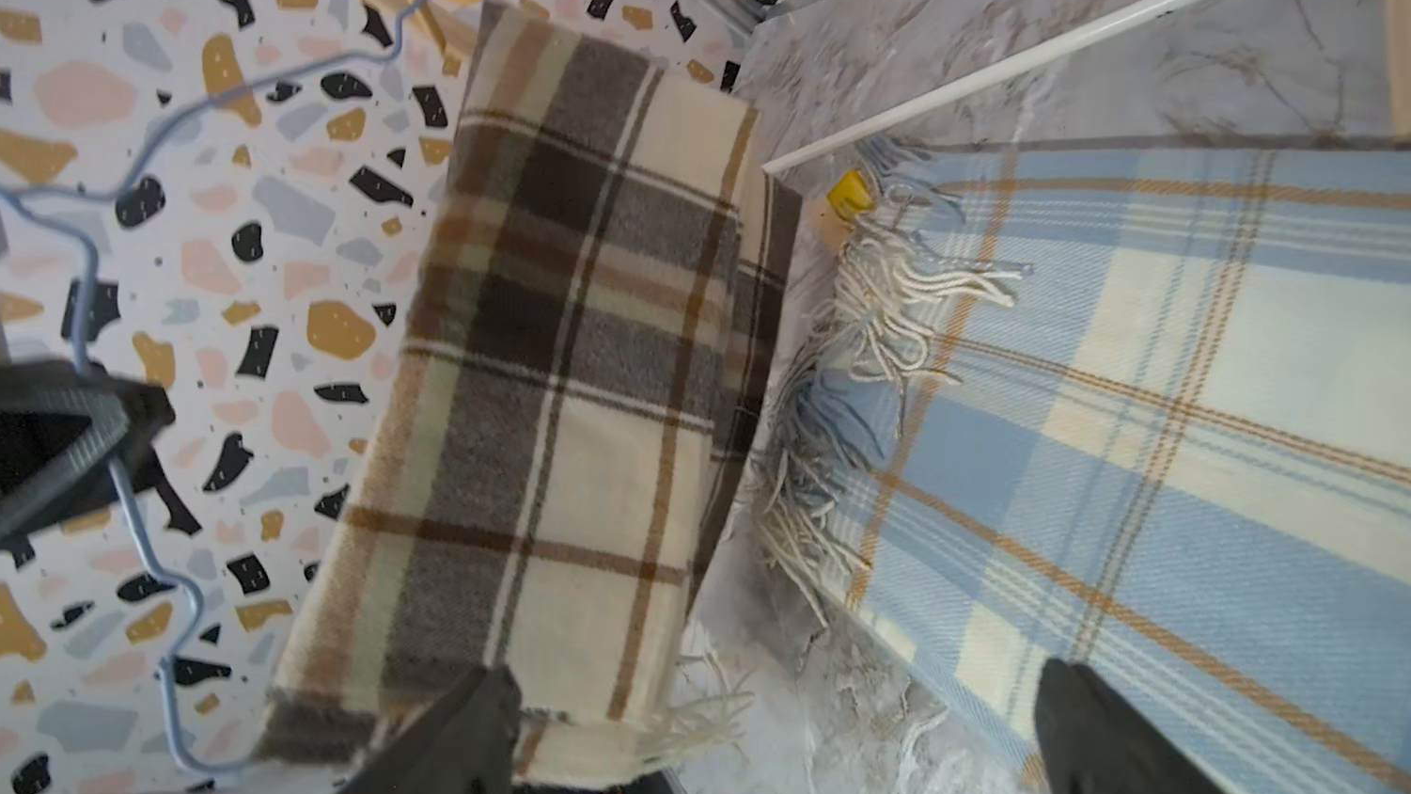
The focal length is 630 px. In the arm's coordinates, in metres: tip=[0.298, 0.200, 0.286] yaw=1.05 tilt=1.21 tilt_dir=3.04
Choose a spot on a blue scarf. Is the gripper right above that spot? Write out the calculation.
Blue scarf: pixel (1260, 461)
Where the gripper would land: (1274, 743)
Offset right in the image ≈ 0.030 m, ignoring height (the point only appears left of the landing spot because of the viewpoint)
Offset up in the image ≈ 0.097 m
Image right, in the arm's axes = (cos(yaw), sin(yaw)) = (cos(1.05), sin(1.05)) = (0.498, 0.867)
Image up, in the arm's axes = (-sin(yaw), cos(yaw)) = (-0.867, 0.498)
Move = offset right × image right + offset up × image up = 0.030 × (0.498, 0.867) + 0.097 × (-0.867, 0.498) = (-0.069, 0.074) m
New position = tip + move = (0.298, 0.200) + (-0.069, 0.074) = (0.229, 0.274) m
Length of the move = √((-0.069)² + 0.074²) = 0.101 m
Lined up (within 0.02 m)? 0.101 ≥ 0.02, so no
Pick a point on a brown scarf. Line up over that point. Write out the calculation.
Brown scarf: pixel (567, 383)
Where the gripper would land: (1274, 743)
Offset right in the image ≈ -0.221 m
Offset up in the image ≈ 0.154 m
Image right, in the arm's axes = (cos(yaw), sin(yaw)) = (cos(1.05), sin(1.05)) = (0.498, 0.867)
Image up, in the arm's axes = (-sin(yaw), cos(yaw)) = (-0.867, 0.498)
Move = offset right × image right + offset up × image up = -0.221 × (0.498, 0.867) + 0.154 × (-0.867, 0.498) = (-0.244, -0.115) m
New position = tip + move = (0.298, 0.200) + (-0.244, -0.115) = (0.054, 0.085) m
Length of the move = √((-0.244)² + (-0.115)²) = 0.270 m
Lined up already (within 0.02 m)? 0.270 ≥ 0.02, so no
